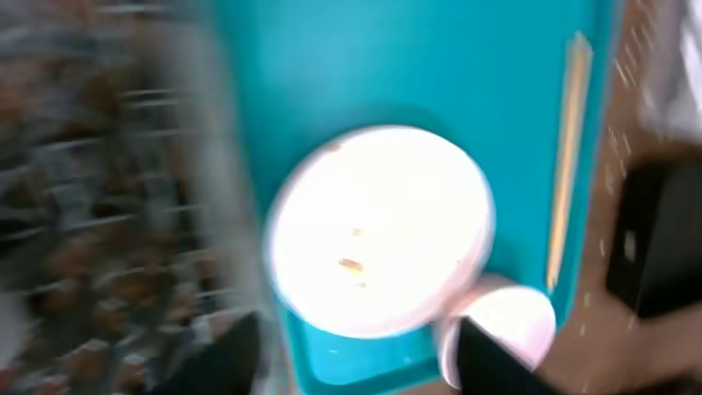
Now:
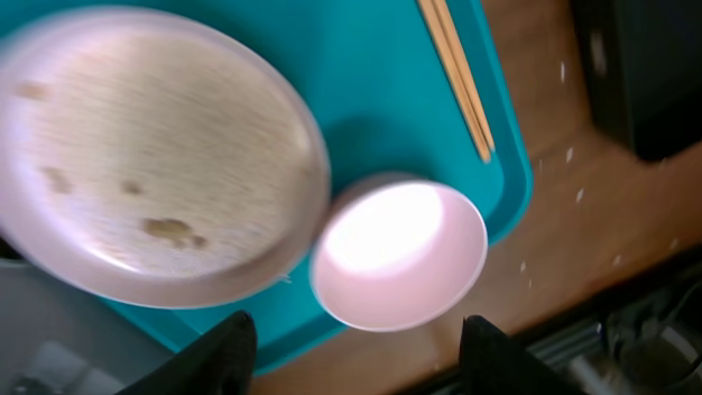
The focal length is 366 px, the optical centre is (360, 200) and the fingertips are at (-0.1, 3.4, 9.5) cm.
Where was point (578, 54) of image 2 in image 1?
[614, 240]
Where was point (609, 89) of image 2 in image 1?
[630, 268]
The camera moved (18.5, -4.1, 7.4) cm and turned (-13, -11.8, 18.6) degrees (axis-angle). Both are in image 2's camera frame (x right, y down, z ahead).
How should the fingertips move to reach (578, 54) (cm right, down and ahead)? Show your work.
Match in image 1: (614, 240)
Lens distortion: small
Without the rotation = (614, 240) rotated by (13, 11.8, -18.6) degrees = (741, 40)
Shift in x = 741 - 578 = 163 px
Pixels from centre = 741 - 360 = 381 px
Depth = (focal length × move right - pixels from centre × move ahead) / shift = (366 × 18.5 - 381 × 7.4) / 163 = (6771 - 2819.4) / 163 = 3951.6 / 163 = 24.2 cm
Right of the camera ≈ 14.6 cm
Down from the camera ≈ -9.8 cm
From the fingertips = (right, down, depth) - fingertips = (14.6, -9.8, 24.2) - (-0.1, 3.4, 9.5) = (14.7, -13.2, 14.7) cm
Between the fingers? no
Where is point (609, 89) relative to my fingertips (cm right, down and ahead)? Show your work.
Match in image 1: (630, 268)
Lens distortion: small
Without the rotation = (630, 268) rotated by (13, 11.8, -18.6) degrees = (769, 67)
Shift in x = 769 - 609 = 160 px
Pixels from centre = 769 - 360 = 409 px
Depth = (focal length × move right - pixels from centre × move ahead) / shift = (366 × 18.5 - 409 × 7.4) / 160 = (6771 - 3026.6) / 160 = 3744.4 / 160 = 23.4 cm
Right of the camera ≈ 16.2 cm
Down from the camera ≈ -7.2 cm
From the fingertips = (right, down, depth) - fingertips = (16.2, -7.2, 23.4) - (-0.1, 3.4, 9.5) = (16.3, -10.6, 13.9) cm
Between the fingers? no
